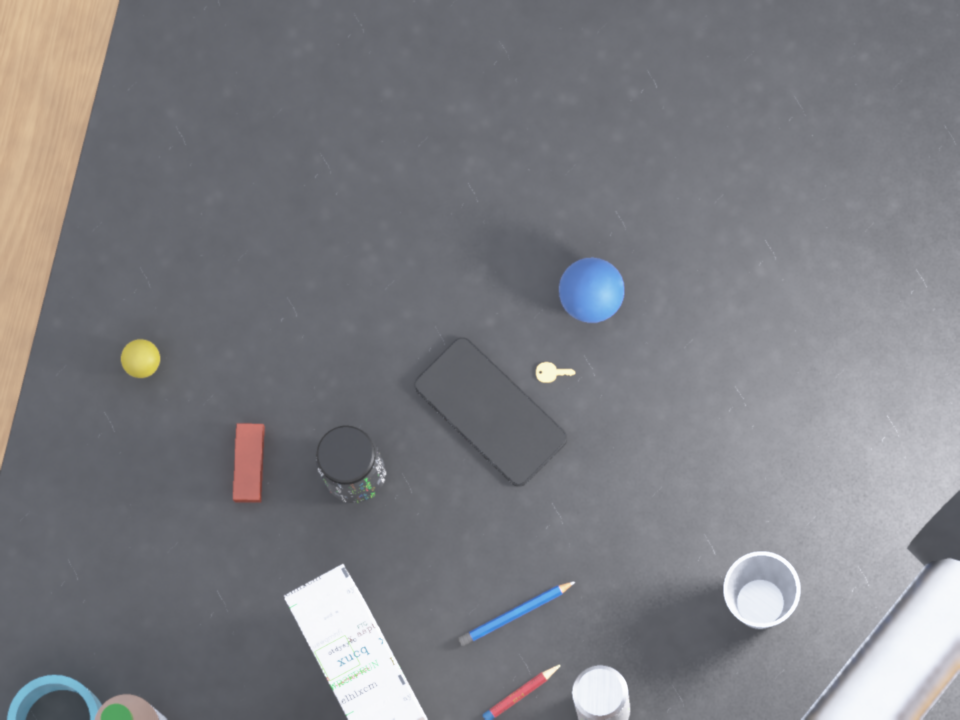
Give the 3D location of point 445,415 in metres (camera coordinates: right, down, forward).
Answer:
(-0.035, 0.057, 3.493)

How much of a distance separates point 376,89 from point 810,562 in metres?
0.675

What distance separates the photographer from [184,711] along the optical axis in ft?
11.311

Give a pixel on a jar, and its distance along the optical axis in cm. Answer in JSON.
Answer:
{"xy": [350, 464], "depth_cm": 339.0}

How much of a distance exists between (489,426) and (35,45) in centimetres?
106.9

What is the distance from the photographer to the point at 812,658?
11.225ft

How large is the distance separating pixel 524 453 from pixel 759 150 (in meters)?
0.404

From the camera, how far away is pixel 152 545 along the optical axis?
137.37 inches

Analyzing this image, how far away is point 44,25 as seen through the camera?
4.274m

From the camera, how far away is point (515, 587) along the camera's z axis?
3.456 metres

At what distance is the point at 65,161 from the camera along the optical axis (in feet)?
13.882

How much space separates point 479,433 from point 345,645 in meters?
0.343

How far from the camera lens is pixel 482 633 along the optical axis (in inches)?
135.39

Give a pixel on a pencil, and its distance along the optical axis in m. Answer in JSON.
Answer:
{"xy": [519, 694], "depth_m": 3.422}

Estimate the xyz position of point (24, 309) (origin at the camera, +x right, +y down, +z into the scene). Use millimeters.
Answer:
(-560, -62, 4190)

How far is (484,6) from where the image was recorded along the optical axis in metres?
3.601
